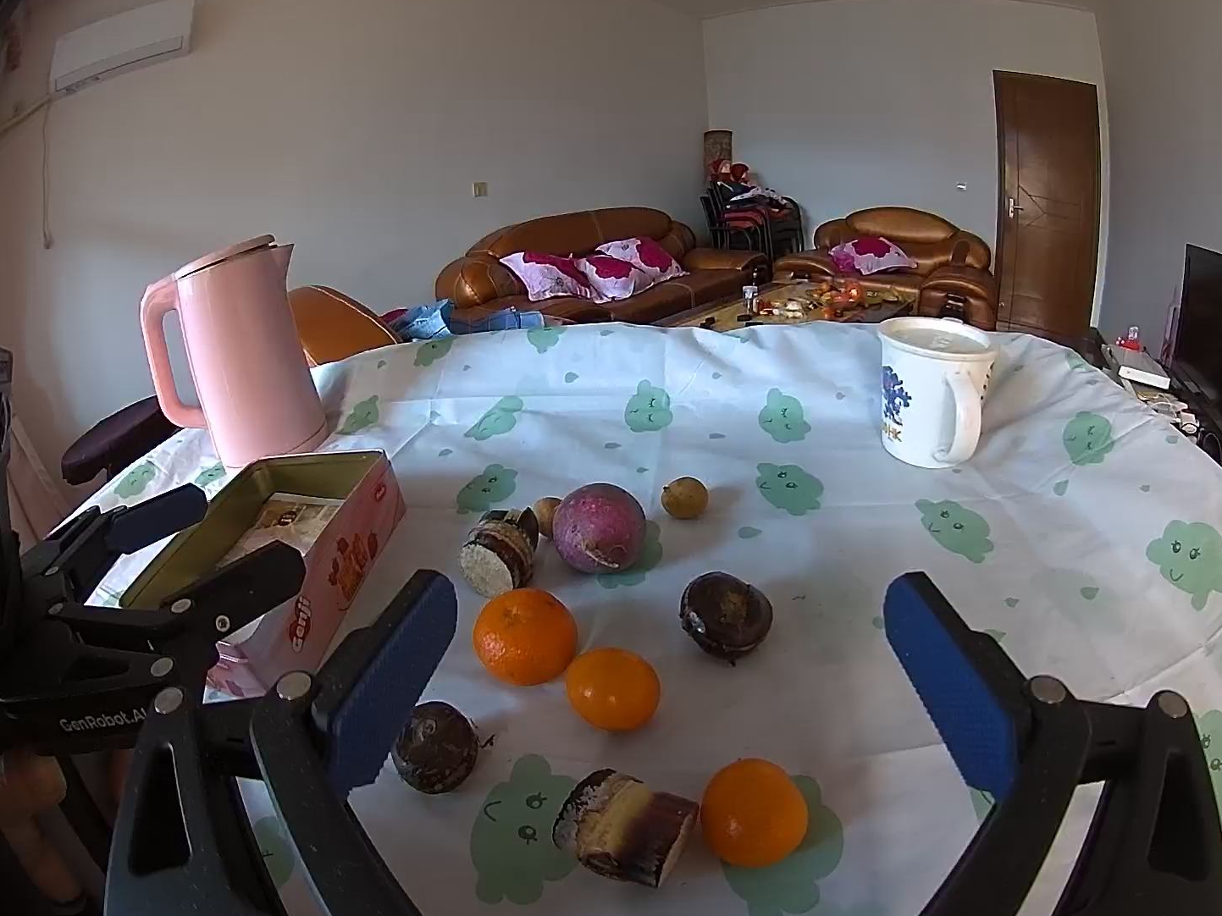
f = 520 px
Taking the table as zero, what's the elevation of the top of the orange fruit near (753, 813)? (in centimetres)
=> 3.0
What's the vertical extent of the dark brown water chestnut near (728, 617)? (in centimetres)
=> 2.7
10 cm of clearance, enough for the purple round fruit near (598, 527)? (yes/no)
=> yes
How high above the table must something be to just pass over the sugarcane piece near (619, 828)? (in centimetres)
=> 3.6
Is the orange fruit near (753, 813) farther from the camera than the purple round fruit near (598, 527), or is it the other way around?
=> purple round fruit
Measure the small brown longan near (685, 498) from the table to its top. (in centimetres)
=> 2.0
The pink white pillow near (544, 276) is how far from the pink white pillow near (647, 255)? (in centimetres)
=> 87.1
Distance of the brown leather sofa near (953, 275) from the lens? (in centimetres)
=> 292.6
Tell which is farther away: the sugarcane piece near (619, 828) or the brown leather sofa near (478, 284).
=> brown leather sofa
